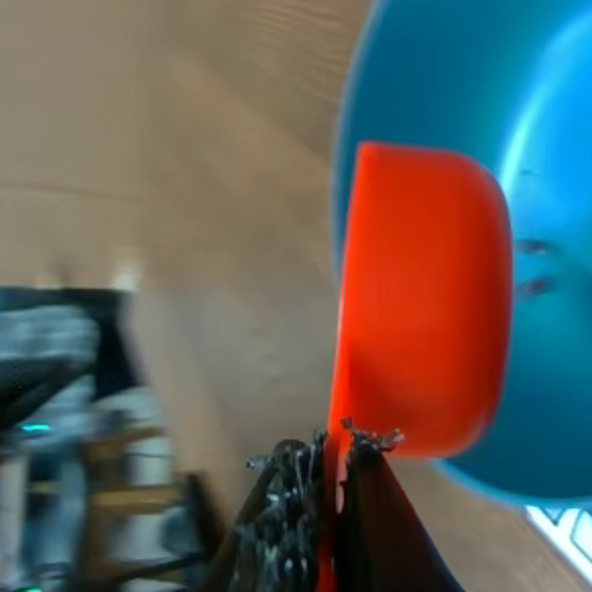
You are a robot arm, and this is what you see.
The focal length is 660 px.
The length of the orange scoop seen at 428,245 is about 5.5 centimetres.
The range from the camera to the orange scoop seen at 428,245 is 11.5 centimetres.
